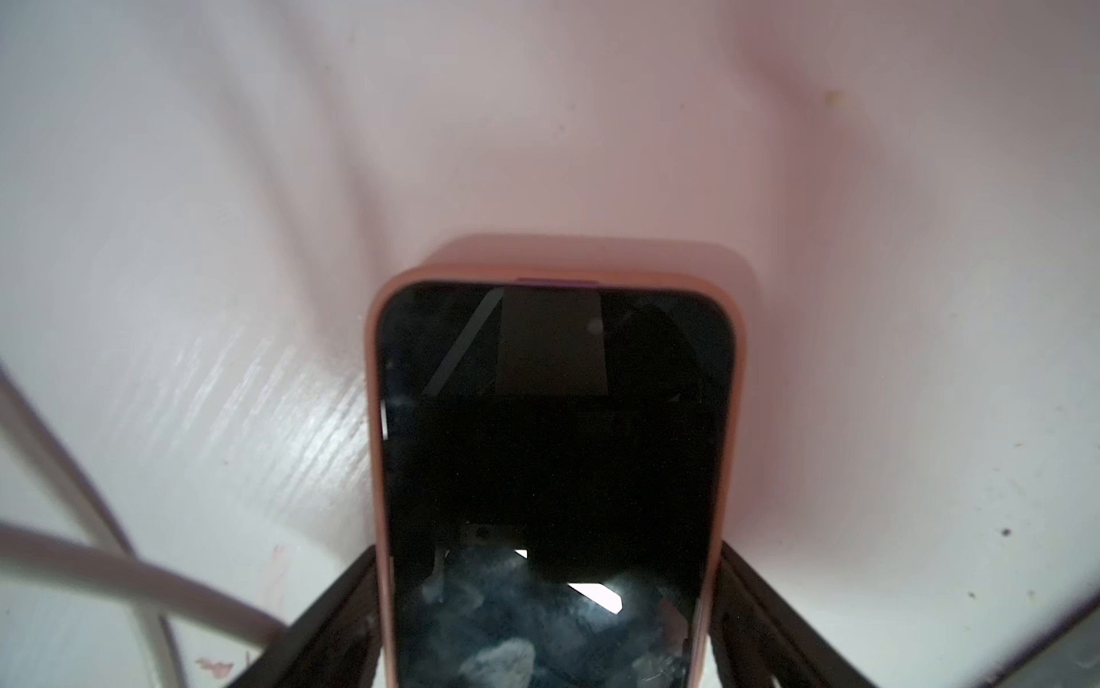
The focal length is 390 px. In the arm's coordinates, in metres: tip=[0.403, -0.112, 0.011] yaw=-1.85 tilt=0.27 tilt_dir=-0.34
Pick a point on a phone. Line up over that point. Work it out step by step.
Phone: pixel (552, 388)
Going straight down, the gripper lands at: (546, 559)
Gap right in the image ≈ 0.001 m
Gap up in the image ≈ 0.045 m
Image right, in the arm's axes = (cos(yaw), sin(yaw)) = (cos(-1.85), sin(-1.85)) = (-0.276, -0.961)
Image up, in the arm's axes = (-sin(yaw), cos(yaw)) = (0.961, -0.276)
Move = gap right × image right + gap up × image up = 0.001 × (-0.276, -0.961) + 0.045 × (0.961, -0.276) = (0.043, -0.013) m
Target = tip + move = (0.403, -0.112) + (0.043, -0.013) = (0.446, -0.125) m
Length of the move = √(0.043² + (-0.013)²) = 0.045 m
Lined up before the move (within 0.02 m)? 0.045 ≥ 0.02, so no
